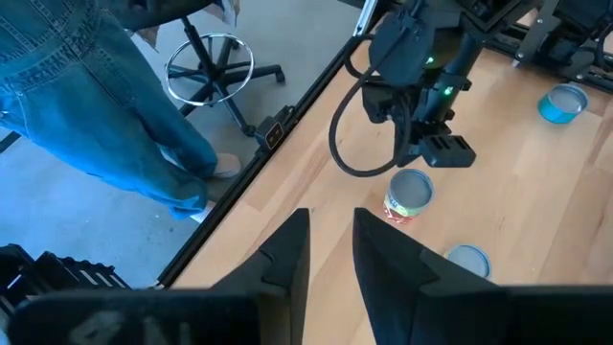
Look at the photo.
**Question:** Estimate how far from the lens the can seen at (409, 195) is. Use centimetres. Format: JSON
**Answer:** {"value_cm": 43.1}

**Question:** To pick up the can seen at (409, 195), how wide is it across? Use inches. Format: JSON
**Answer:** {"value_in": 2.2}

